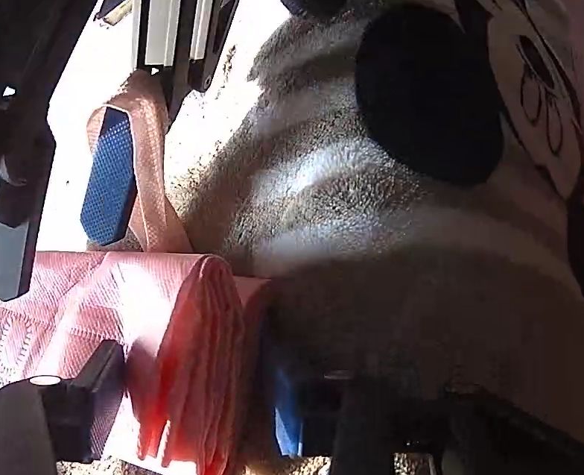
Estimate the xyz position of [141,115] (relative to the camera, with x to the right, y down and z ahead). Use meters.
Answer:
(-0.046, -0.038, 0.165)

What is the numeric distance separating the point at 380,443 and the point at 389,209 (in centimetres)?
6.3

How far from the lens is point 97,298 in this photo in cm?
15.7

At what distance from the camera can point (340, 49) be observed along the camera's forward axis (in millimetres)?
163

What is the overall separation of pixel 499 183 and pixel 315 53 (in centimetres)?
7.6

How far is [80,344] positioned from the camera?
15.5cm

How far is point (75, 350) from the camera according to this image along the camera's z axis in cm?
15.5

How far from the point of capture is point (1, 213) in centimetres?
12.7

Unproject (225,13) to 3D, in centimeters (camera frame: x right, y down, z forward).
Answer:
(-2.1, -7.6, 17.9)

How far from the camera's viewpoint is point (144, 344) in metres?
0.137

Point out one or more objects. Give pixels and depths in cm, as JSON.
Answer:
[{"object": "brown fleece blanket", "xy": [349, 203], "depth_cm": 14.3}, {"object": "pink woven shopping bag", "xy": [200, 352], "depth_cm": 13.1}]

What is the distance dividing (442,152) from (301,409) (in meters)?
0.070

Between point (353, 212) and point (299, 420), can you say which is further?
point (353, 212)

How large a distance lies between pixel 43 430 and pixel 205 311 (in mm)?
57

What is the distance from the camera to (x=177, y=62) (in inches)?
6.77

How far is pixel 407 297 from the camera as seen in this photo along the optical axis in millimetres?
120

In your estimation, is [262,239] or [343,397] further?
[262,239]

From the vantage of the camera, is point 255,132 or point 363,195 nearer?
point 363,195
